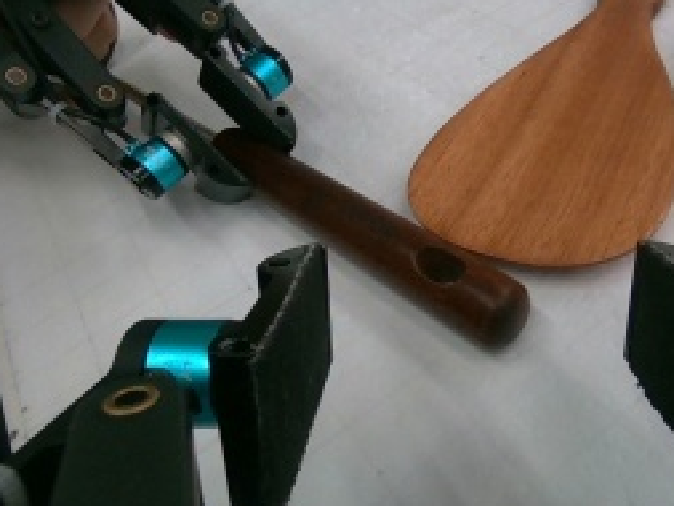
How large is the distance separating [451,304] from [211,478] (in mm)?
66

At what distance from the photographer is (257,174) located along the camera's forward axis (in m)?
0.195

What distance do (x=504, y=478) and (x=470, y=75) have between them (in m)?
0.152

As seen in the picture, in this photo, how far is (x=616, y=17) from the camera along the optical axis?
0.199 meters

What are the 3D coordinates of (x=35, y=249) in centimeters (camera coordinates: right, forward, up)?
(-10.7, 22.6, 0.1)

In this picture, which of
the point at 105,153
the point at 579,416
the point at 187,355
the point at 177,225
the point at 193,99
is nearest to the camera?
the point at 187,355

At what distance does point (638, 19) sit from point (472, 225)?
111 mm

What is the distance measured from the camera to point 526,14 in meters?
0.232

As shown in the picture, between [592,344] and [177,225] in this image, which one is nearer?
[592,344]

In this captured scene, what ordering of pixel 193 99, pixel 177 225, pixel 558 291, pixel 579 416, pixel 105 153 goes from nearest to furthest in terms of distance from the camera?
pixel 579 416, pixel 558 291, pixel 105 153, pixel 177 225, pixel 193 99

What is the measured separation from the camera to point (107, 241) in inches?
8.51

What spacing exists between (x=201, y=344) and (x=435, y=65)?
18.1cm

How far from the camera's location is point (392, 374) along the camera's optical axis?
14.4 cm

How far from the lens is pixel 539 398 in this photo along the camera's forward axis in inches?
4.98

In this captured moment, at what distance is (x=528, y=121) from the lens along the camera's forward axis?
179mm

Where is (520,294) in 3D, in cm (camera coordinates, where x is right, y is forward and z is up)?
(4.3, 13.2, -1.0)

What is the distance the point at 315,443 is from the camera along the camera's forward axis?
13.9cm

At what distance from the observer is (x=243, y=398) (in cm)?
6.9

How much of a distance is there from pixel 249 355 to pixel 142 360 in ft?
0.059

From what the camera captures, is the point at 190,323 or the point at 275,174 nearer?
the point at 190,323

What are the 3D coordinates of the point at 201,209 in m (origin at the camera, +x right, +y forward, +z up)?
(-0.046, 0.212, 0.015)

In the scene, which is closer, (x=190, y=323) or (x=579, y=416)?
(x=190, y=323)

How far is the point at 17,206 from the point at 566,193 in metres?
0.212
